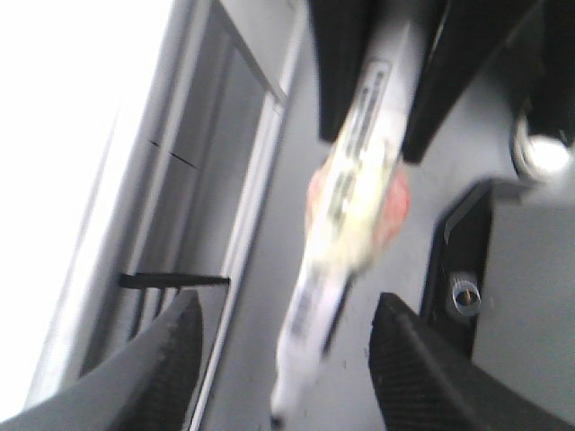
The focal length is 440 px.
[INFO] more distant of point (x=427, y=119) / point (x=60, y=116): Point (x=60, y=116).
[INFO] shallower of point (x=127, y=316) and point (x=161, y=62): Point (x=161, y=62).
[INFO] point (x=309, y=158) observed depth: 111.9 centimetres.
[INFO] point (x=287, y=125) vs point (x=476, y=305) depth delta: 33.7 centimetres.
